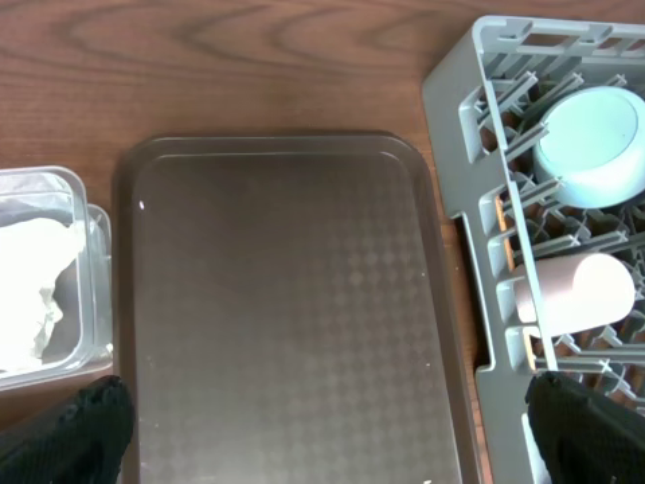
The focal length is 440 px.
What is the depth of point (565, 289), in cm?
35.6
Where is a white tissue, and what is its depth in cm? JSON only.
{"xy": [23, 253], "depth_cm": 32.7}
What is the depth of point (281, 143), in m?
0.430
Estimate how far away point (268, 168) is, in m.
0.423
